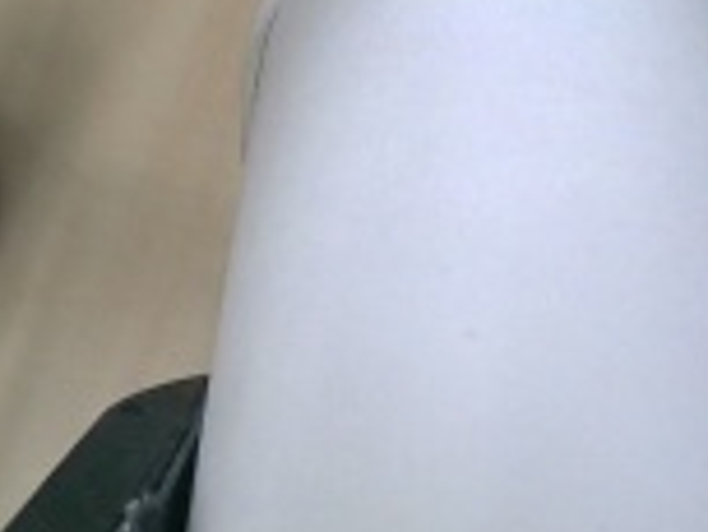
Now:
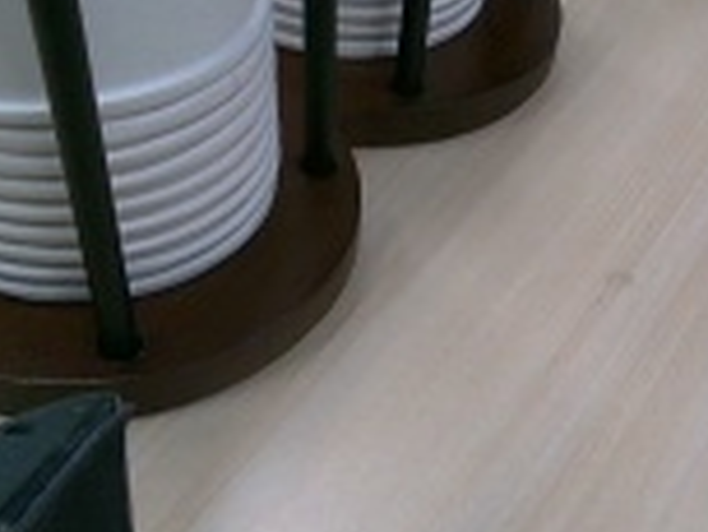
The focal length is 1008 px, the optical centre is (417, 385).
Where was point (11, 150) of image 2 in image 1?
out of view
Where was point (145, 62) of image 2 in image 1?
out of view
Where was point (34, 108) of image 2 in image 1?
out of view
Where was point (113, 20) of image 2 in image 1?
out of view
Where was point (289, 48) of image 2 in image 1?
out of view
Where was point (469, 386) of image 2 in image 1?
out of view
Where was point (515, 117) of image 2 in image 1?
out of view
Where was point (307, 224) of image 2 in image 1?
out of view
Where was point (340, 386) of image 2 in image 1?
out of view
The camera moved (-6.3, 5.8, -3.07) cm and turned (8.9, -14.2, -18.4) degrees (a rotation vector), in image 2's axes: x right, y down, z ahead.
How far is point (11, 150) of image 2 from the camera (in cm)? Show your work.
In image 1: out of view, so can't triangulate
Depth by eye ~ 16.3 cm
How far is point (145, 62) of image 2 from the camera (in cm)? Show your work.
In image 1: out of view, so can't triangulate
Depth by eye ~ 15.9 cm
